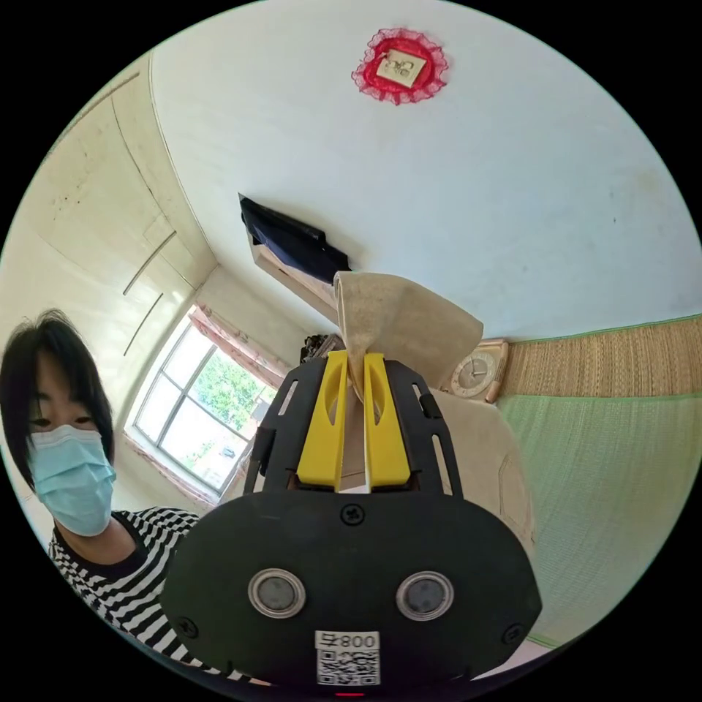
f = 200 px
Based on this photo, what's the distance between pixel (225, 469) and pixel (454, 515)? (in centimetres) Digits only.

407.2

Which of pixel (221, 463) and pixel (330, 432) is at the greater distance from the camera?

pixel (221, 463)

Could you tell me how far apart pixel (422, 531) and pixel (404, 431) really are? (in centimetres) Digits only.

3.7

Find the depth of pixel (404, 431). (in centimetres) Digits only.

7.3

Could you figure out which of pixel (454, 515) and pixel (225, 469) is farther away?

pixel (225, 469)

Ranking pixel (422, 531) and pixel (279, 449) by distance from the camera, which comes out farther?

pixel (279, 449)

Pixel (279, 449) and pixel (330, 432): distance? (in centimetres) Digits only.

2.0

